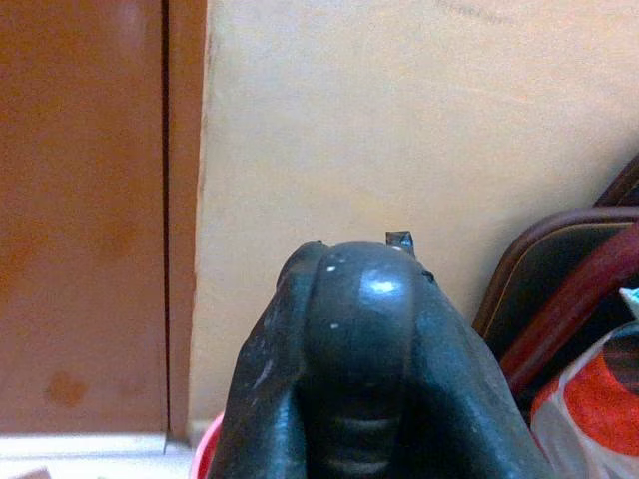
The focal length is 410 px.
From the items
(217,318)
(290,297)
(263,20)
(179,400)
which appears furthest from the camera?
(179,400)

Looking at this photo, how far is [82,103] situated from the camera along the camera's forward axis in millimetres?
424

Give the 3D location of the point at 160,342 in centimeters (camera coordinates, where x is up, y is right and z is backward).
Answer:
(-17.6, -26.1, -65.2)

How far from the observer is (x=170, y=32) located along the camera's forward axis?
15.26 inches

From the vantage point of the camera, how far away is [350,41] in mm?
403

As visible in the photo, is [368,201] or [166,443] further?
[166,443]

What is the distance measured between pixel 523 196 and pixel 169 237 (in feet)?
1.540

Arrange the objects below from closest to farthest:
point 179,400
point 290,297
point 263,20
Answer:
1. point 290,297
2. point 263,20
3. point 179,400

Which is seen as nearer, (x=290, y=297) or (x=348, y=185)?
(x=290, y=297)

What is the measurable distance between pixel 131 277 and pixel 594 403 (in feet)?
2.005

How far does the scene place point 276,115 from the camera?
0.441 meters

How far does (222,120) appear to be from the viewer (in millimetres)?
441

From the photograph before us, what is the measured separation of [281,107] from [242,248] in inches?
7.88

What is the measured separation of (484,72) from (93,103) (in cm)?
41.8

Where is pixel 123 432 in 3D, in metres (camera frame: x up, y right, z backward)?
(-0.399, -0.399, -0.809)

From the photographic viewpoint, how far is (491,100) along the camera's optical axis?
45.4 cm

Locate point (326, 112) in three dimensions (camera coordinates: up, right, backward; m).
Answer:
(0.133, 0.006, -0.443)

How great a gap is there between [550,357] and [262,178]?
0.445 meters

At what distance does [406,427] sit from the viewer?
0.060m

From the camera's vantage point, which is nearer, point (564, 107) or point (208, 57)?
point (208, 57)

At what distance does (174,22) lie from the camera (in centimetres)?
38.0

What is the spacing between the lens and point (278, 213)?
1.687ft

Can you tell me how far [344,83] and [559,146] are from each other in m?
0.283
